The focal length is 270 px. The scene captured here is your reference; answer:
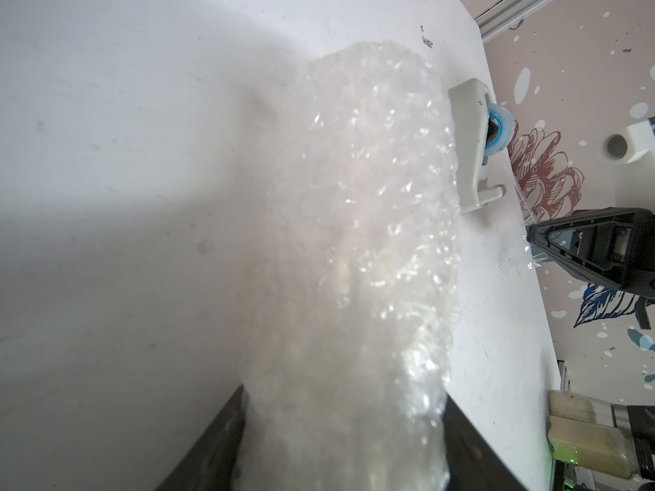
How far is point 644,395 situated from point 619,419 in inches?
9.41

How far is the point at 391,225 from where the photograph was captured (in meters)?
0.066

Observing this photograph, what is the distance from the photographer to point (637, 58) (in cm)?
45.8

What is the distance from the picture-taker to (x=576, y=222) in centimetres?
24.0

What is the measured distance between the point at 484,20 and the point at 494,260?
552 millimetres

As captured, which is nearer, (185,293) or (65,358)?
(65,358)

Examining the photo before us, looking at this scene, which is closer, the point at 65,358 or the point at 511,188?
the point at 65,358

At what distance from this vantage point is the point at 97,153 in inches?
3.18

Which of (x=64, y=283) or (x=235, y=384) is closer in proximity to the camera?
(x=64, y=283)

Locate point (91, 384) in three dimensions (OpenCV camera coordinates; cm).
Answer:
(-6.2, 3.4, 7.6)

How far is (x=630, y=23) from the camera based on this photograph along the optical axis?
45.7 cm

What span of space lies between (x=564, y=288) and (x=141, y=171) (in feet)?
2.476

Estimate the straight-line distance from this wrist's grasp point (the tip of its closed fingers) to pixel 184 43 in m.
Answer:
0.132

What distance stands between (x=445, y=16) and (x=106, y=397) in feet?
1.706

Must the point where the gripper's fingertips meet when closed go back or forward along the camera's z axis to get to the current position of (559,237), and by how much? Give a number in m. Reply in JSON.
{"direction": "forward", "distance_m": 0.151}

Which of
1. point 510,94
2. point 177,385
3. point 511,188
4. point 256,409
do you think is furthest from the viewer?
point 510,94

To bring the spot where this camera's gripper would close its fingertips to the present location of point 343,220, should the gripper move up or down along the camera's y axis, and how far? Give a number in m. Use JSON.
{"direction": "up", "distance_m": 0.054}

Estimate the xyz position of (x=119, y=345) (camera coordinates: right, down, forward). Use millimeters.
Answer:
(-58, 26, 81)

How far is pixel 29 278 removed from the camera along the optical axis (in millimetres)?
70

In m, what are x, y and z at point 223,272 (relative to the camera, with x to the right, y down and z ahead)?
(-0.038, 0.009, 0.103)

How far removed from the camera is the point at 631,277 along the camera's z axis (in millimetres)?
226

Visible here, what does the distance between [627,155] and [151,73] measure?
1.155 feet

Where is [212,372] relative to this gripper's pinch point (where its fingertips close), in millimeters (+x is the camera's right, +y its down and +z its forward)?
(-43, -8, 1)

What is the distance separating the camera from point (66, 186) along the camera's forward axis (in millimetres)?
75

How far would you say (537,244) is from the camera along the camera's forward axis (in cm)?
24.9

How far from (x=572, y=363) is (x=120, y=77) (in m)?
0.832

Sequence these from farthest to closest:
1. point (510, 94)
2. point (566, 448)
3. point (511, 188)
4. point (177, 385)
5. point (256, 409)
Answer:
point (510, 94)
point (511, 188)
point (566, 448)
point (177, 385)
point (256, 409)
